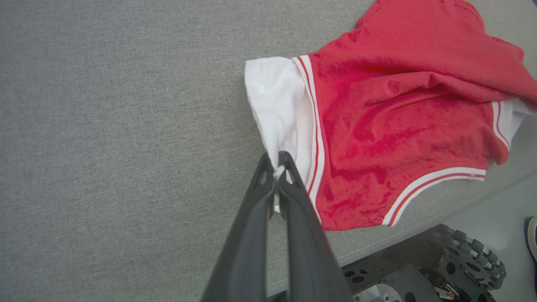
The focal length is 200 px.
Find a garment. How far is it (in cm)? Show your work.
Position in the image: (398, 105)
Edges: (357, 23), (433, 185)
Size in the image = sqrt((433 - 357)**2 + (185 - 23)**2) = 179 px
Physical size ~ 20.1 cm
Distance = focal length * physical size / size in the image = 200 * 20.1 / 179 = 22.5 cm
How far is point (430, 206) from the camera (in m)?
0.227
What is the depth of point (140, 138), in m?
0.171
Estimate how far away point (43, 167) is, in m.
0.154
